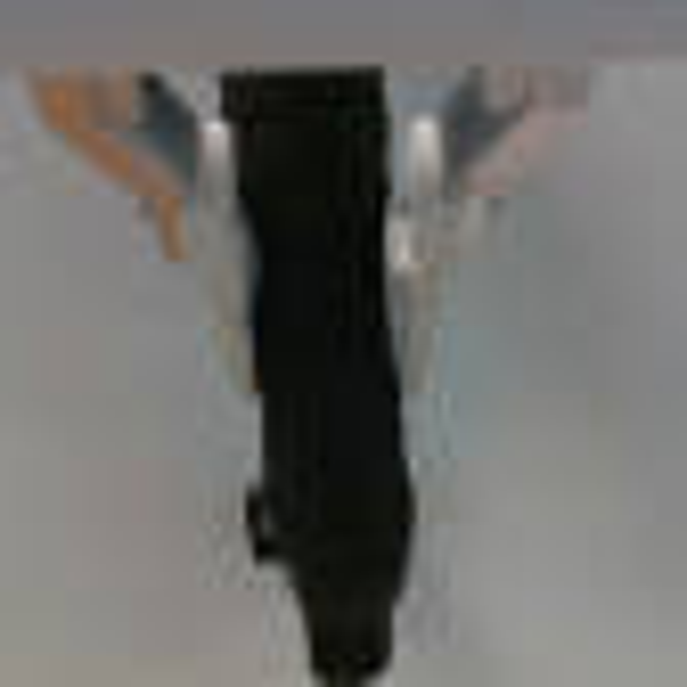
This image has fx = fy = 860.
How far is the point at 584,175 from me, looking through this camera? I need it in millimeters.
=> 238 mm
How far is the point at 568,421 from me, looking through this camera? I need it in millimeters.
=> 255 mm
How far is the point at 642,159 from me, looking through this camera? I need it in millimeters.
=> 239 mm
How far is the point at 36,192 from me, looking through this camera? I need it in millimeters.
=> 225 mm
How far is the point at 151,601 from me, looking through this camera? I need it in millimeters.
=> 254 mm
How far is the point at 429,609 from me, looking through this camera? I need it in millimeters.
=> 264 mm
